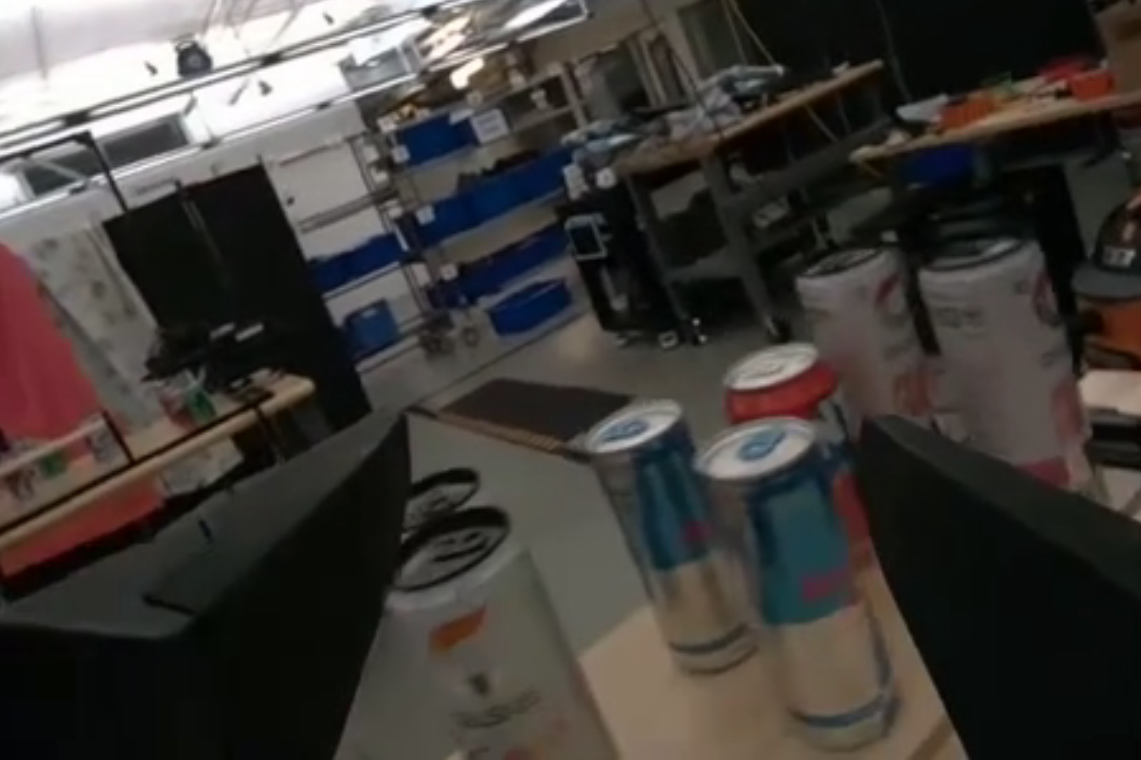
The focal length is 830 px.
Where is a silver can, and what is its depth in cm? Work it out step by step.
Position in the image: (471, 608)
Opposite edges: (435, 679), (558, 624)
Size in the image = sqrt((558 - 435)^2 + (679 - 624)^2) = 135 px
Physical size: about 5.0 cm
Distance = focal length * physical size / size in the image = 830 * 5.0 / 135 = 30.7 cm
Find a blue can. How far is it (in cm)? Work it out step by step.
Position in the image: (641, 443)
Opposite edges: (625, 410), (728, 667)
Size in the image = sqrt((728 - 625)^2 + (667 - 410)^2) = 277 px
Physical size: about 14.2 cm
Distance = focal length * physical size / size in the image = 830 * 14.2 / 277 = 42.5 cm
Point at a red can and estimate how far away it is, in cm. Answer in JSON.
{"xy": [781, 382], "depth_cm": 44.4}
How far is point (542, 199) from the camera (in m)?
5.619
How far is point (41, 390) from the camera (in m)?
3.730
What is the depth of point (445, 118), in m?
5.513
